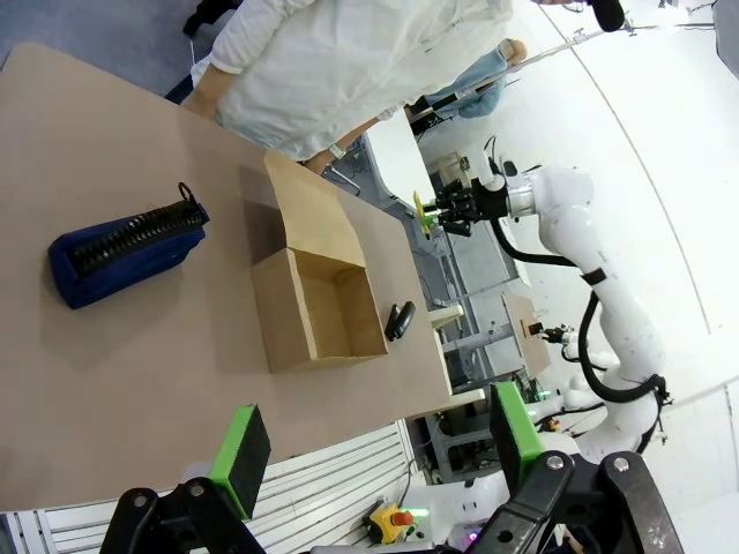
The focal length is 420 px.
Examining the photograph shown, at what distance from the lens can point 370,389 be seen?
86.1cm

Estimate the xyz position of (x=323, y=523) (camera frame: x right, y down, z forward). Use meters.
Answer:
(-0.099, 0.503, 0.775)

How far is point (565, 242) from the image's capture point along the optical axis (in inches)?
28.36

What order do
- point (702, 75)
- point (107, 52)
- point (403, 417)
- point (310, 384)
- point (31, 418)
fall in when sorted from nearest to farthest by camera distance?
1. point (31, 418)
2. point (310, 384)
3. point (403, 417)
4. point (107, 52)
5. point (702, 75)

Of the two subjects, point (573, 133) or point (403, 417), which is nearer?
point (403, 417)

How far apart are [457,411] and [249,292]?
2.459 m

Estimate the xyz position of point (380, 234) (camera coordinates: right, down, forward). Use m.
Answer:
(0.027, -0.138, 1.177)

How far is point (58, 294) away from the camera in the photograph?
37.4 centimetres

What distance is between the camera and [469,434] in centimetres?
255.0

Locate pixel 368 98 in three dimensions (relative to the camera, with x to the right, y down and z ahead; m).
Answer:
(-0.004, -0.380, 0.804)

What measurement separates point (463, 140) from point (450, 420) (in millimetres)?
3298

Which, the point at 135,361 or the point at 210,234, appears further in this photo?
the point at 210,234

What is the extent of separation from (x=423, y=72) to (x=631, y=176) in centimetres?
392.3

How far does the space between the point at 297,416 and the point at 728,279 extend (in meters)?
4.332

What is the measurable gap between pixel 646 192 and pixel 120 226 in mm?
4504

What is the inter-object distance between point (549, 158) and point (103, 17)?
166.13 inches

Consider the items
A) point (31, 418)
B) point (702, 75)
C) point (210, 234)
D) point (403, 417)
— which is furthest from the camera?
point (702, 75)

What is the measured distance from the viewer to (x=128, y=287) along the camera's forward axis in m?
0.464

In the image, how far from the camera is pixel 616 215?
12.212 feet

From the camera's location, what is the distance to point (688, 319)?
10.616 ft

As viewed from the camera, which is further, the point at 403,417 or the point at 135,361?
the point at 403,417

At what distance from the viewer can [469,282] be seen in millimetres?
4208

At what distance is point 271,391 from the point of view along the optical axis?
62.3 cm
